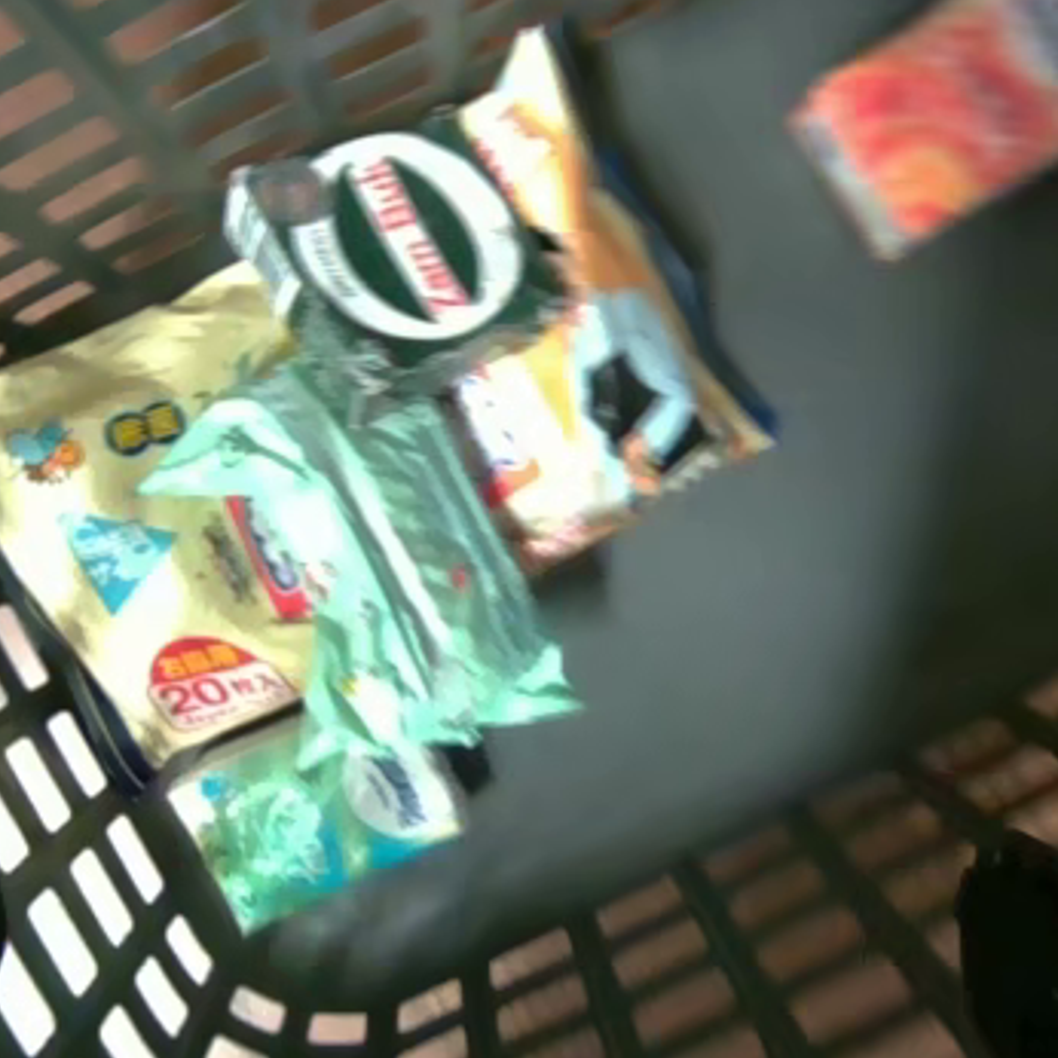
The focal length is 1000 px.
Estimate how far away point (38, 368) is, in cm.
26.3
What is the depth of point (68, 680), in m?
0.288
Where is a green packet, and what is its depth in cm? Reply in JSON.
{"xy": [435, 665], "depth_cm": 23.6}
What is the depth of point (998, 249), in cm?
29.3
